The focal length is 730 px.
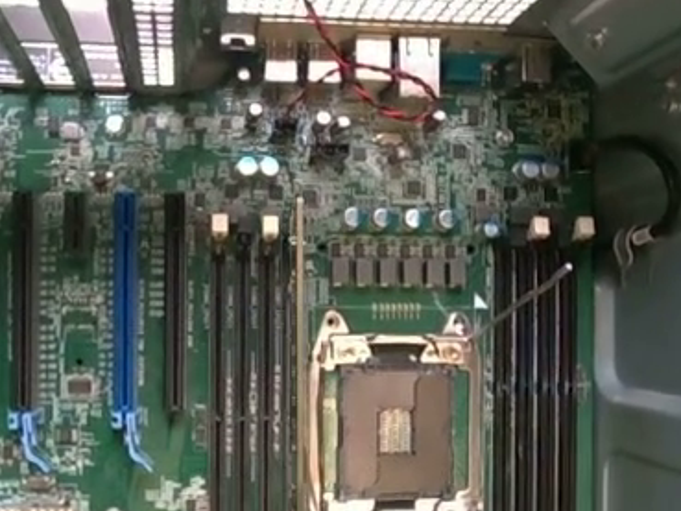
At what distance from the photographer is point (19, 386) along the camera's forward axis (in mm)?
278

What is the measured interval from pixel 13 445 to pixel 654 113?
0.292 meters

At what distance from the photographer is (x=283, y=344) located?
1.017 feet

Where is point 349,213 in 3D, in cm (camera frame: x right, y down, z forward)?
(0.3, -1.8, 31.4)

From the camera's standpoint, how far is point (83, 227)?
0.951ft

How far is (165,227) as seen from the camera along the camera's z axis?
0.974 ft

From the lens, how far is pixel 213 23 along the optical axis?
28.6 centimetres

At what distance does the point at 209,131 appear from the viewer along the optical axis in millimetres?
313

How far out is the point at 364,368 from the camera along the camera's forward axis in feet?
1.036

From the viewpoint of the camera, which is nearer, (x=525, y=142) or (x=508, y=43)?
(x=508, y=43)

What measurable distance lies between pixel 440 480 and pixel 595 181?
151 mm

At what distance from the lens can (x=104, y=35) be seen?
254mm

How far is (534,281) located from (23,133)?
0.757ft

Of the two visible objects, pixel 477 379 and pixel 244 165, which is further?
pixel 477 379

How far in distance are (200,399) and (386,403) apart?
81 millimetres

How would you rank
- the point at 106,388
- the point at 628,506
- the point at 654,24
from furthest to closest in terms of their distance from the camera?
the point at 628,506
the point at 106,388
the point at 654,24

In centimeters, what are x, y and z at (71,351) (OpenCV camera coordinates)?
(-11.3, 4.0, 29.1)

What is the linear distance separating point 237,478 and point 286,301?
0.257 feet

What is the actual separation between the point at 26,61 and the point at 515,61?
0.199 m

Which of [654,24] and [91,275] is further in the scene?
[91,275]

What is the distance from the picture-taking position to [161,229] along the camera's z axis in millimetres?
304

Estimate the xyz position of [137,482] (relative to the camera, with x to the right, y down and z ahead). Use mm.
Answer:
(-85, 96, 292)

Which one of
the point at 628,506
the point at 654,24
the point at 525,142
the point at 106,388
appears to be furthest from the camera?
the point at 525,142
